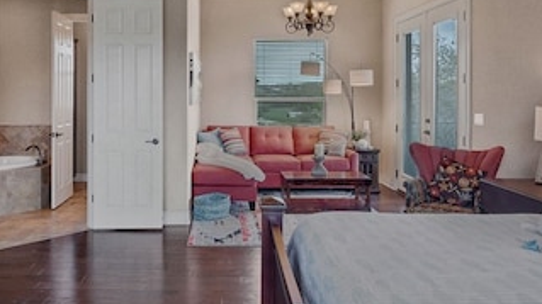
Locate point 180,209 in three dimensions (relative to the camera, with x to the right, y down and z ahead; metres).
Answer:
(-0.95, 0.59, 5.15)

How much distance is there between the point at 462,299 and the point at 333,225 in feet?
2.81

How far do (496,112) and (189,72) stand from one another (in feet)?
9.68

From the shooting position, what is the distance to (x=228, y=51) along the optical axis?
7.56m

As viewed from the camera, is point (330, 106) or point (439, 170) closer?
point (439, 170)

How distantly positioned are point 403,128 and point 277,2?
8.67ft

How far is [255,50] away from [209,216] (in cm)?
322

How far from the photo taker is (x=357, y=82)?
720cm

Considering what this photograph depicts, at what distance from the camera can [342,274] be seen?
70.3 inches

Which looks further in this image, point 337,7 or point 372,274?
point 337,7

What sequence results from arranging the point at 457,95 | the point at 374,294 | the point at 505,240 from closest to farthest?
1. the point at 374,294
2. the point at 505,240
3. the point at 457,95

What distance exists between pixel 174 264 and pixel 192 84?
7.91ft

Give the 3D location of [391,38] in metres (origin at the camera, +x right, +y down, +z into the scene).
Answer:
(1.71, -1.67, 7.32)

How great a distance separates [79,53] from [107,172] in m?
3.38

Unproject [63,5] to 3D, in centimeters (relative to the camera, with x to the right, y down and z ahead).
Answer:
(-283, -199, 638)

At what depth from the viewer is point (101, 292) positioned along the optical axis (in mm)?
3337

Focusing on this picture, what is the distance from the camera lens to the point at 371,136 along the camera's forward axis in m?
7.86

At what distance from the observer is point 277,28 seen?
7617 millimetres

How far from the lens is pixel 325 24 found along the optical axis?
6974mm

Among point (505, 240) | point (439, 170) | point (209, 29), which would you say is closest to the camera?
point (505, 240)

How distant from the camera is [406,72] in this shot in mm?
6913

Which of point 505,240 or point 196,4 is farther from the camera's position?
point 196,4

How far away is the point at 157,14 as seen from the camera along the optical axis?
4.74m
